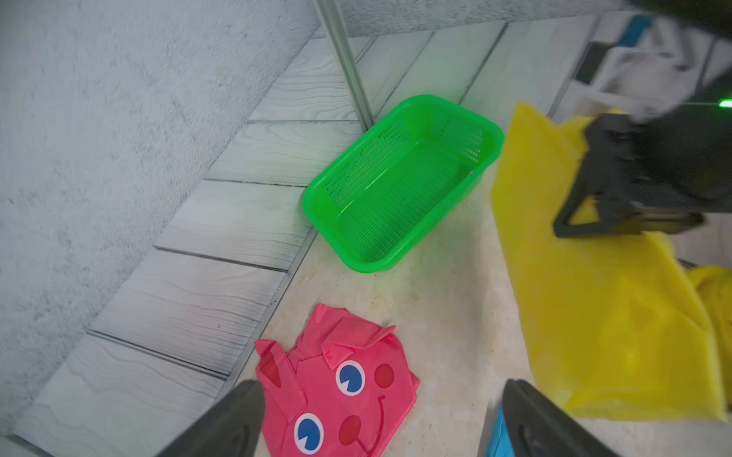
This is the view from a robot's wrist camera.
Operator: The gripper needs to line up with the cloth located at (341, 384); what side-to-side move does that take (inches)?
Robot: I'd say 2.1 inches to the left.
Operator: What's the range from the camera to the cloth located at (341, 384) (inches)?
Robot: Maybe 16.8 inches.
Operator: wrist cam says up or down from the tool axis for the cloth located at (341, 384)?
Robot: Shift down, then it points at the cloth located at (341, 384).
